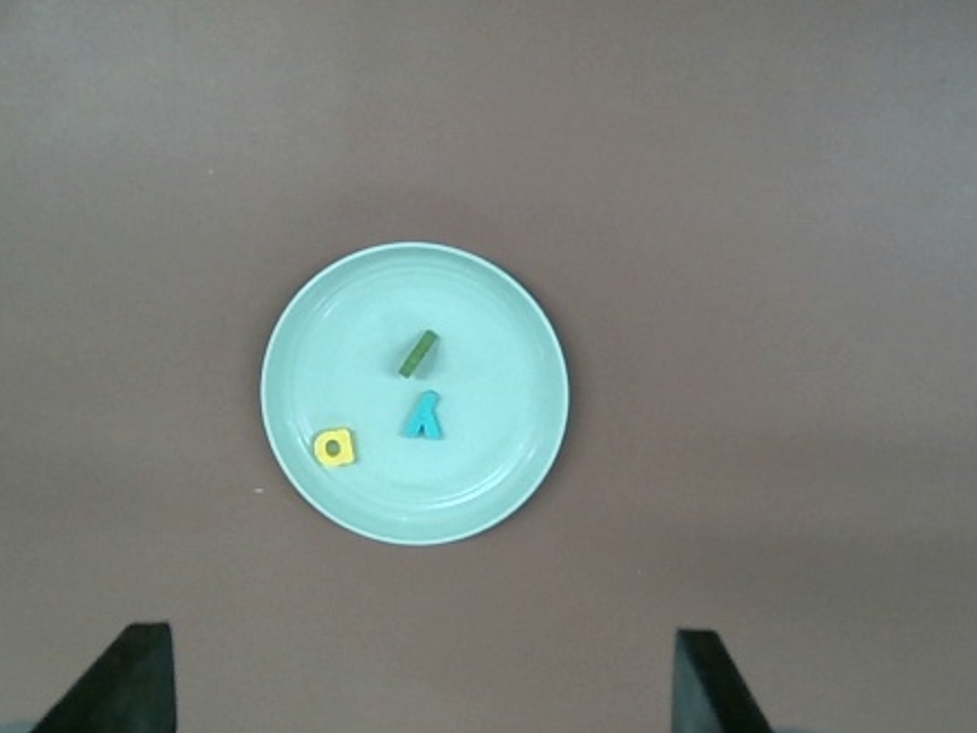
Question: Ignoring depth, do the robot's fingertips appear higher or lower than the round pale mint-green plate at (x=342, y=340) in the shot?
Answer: The robot's fingertips are lower in the shot.

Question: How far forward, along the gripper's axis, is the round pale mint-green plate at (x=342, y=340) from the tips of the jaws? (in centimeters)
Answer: The remaining forward travel before the fingers are even with the round pale mint-green plate at (x=342, y=340) is 40.4 centimeters.

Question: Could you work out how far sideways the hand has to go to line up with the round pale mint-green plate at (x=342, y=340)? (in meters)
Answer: Centering the tool tip on the round pale mint-green plate at (x=342, y=340) calls for a sideways translation of 0.081 meters left.

